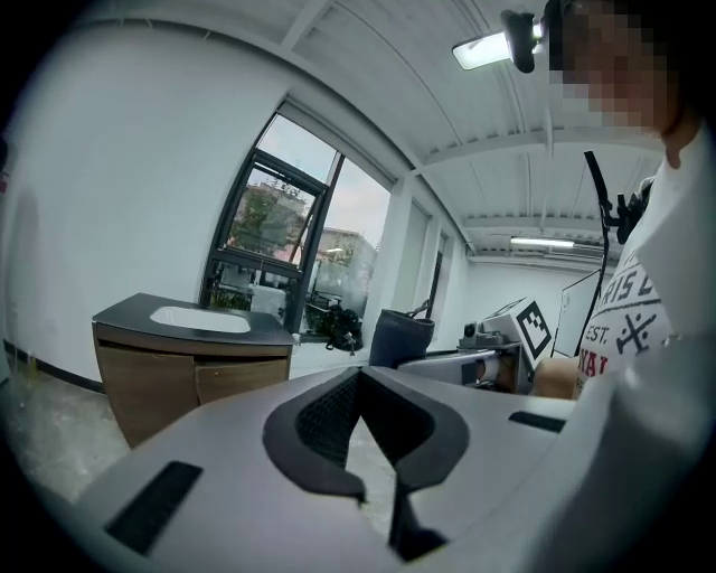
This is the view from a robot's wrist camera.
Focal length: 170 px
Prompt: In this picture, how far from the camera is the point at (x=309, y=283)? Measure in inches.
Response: 65.0in

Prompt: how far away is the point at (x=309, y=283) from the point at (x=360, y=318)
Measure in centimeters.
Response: 75.4cm

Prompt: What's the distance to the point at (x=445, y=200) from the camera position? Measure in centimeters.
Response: 239.2cm

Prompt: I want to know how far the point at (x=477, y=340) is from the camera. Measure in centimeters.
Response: 17.1cm

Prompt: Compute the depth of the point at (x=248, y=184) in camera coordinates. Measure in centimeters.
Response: 113.5cm

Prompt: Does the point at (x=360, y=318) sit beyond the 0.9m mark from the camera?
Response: yes

